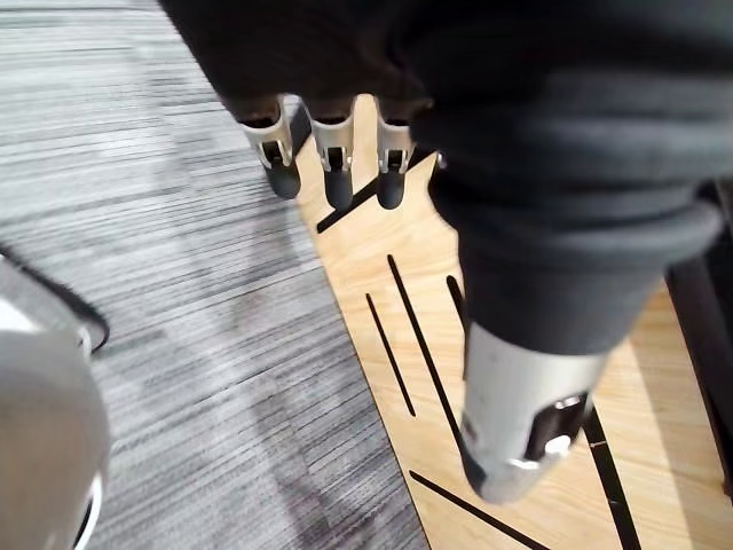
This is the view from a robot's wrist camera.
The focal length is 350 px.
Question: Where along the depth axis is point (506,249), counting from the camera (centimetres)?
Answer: 5.8

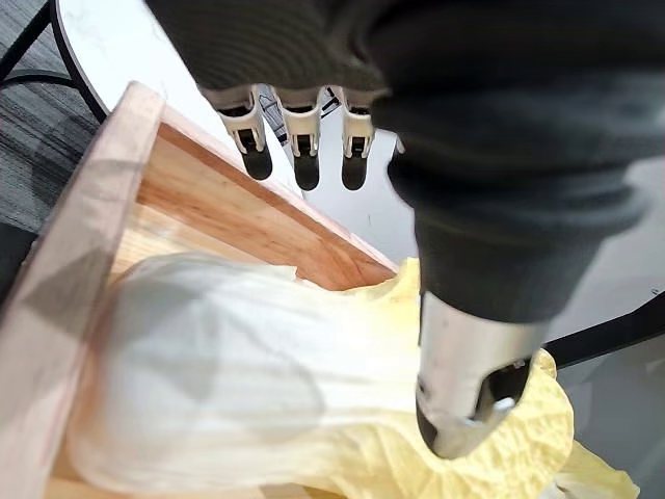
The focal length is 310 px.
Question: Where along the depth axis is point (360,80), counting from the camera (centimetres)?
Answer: 7.8

